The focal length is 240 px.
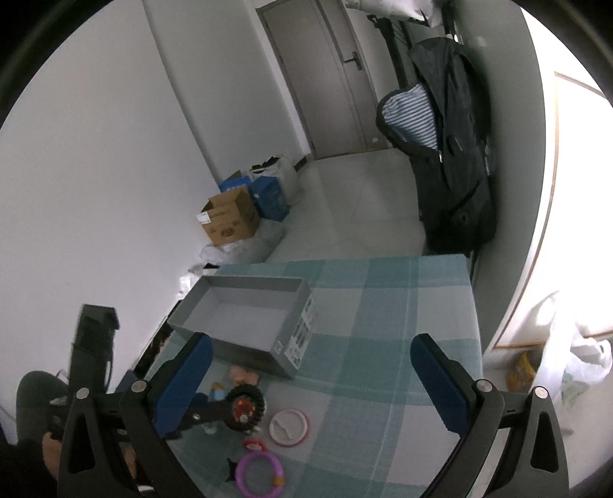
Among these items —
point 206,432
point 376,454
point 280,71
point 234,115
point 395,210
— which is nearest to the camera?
point 376,454

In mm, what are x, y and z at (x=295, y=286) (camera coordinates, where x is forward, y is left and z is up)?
(275, 20, -23)

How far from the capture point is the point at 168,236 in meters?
1.018

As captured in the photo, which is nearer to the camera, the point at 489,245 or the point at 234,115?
the point at 489,245

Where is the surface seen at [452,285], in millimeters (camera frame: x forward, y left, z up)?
(254, -171, -23)

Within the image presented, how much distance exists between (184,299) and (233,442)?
0.672 ft

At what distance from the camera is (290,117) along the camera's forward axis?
2.134 metres

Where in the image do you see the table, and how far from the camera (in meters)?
[383,306], 0.270 meters

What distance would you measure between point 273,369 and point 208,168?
1342 mm

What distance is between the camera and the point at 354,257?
1.020 meters

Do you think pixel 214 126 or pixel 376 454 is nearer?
pixel 376 454

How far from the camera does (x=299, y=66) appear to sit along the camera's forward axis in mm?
1753

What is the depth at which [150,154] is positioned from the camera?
2.844 feet

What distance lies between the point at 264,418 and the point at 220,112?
1.726 metres

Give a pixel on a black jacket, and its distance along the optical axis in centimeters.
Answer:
(452,153), 32.7 centimeters

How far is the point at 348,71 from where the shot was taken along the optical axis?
1.671 metres

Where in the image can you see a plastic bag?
(575, 363)

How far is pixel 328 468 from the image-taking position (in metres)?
0.148

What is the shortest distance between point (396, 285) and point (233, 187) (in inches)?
49.27

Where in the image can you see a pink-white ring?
(289, 426)

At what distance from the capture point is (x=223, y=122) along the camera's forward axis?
1.314 meters
